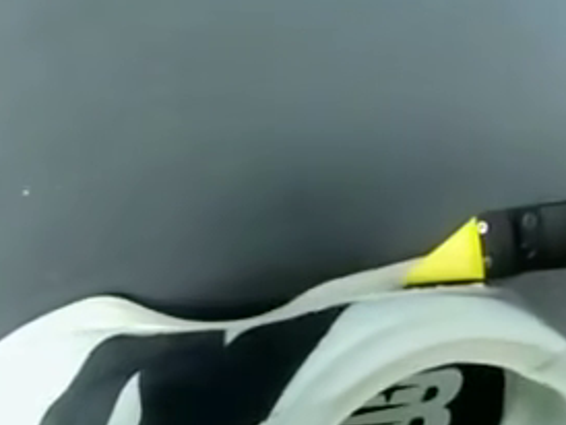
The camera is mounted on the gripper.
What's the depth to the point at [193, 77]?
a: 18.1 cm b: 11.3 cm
a
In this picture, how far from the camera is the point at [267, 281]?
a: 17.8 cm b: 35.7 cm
a
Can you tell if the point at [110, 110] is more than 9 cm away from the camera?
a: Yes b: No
a
